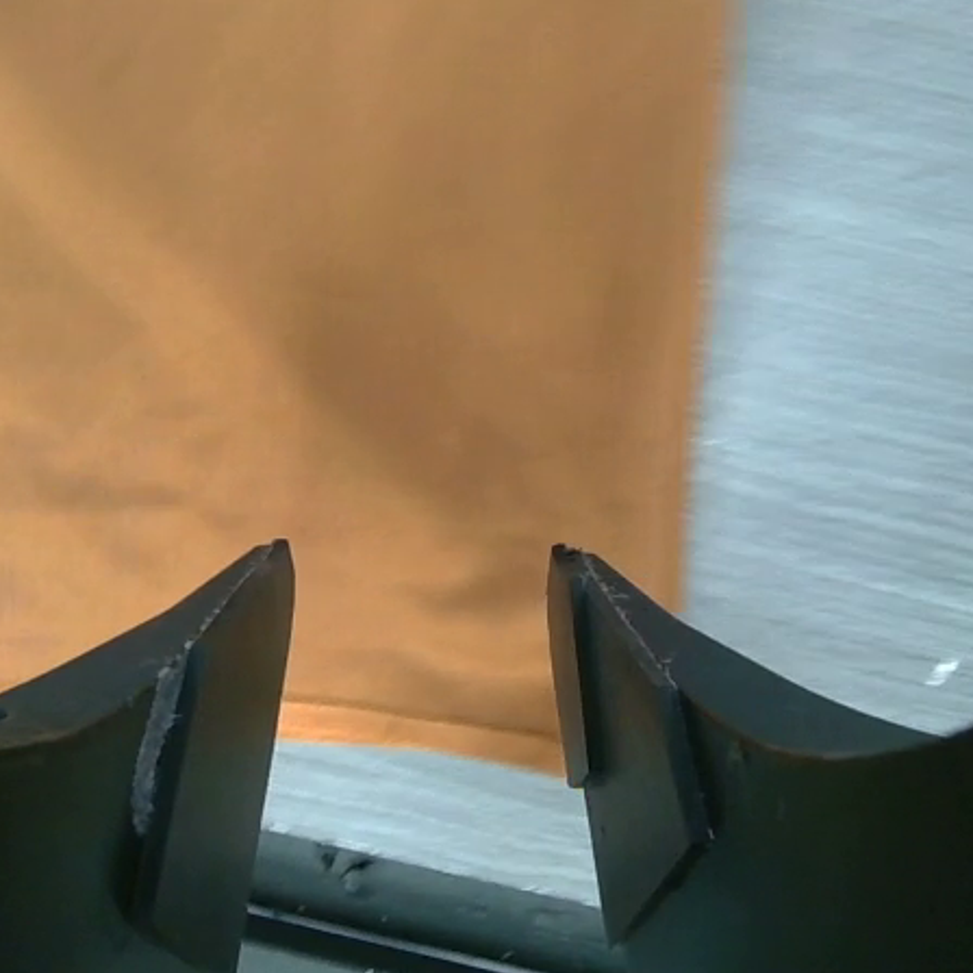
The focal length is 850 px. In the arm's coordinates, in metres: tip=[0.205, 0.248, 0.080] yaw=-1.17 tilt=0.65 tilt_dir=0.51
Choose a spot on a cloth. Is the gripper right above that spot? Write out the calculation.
Cloth: at (161, 261)
Going straight down, the gripper lands at: (447, 485)
Offset right in the picture ≈ -0.070 m
Offset up in the picture ≈ 0.053 m
Picture right, in the arm's axes = (cos(yaw), sin(yaw)) = (cos(-1.17), sin(-1.17)) = (0.390, -0.921)
Picture up, in the arm's axes = (-sin(yaw), cos(yaw)) = (0.921, 0.390)
Move = offset right · picture right + offset up · picture up = -0.070 · (0.390, -0.921) + 0.053 · (0.921, 0.390) = (0.022, 0.085) m
Target = tip + move = (0.205, 0.248) + (0.022, 0.085) = (0.227, 0.333) m
Distance to move = √(0.022² + 0.085²) = 0.088 m
Lined up (within 0.02 m)? 0.088 ≥ 0.02, so no
